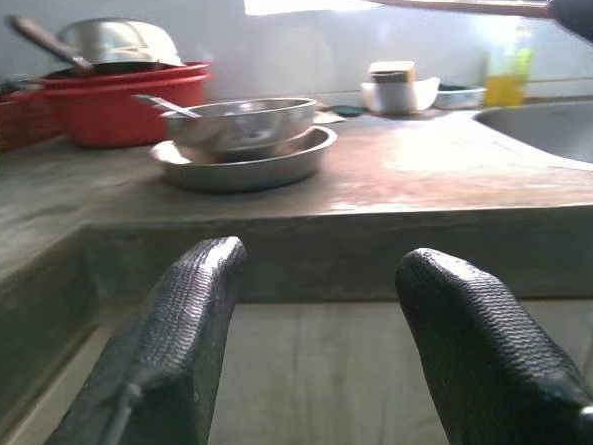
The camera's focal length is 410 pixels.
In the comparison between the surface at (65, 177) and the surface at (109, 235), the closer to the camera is the surface at (109, 235).
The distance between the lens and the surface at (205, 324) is 6.6 centimeters.
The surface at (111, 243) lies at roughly 32.0 centimeters from the camera.
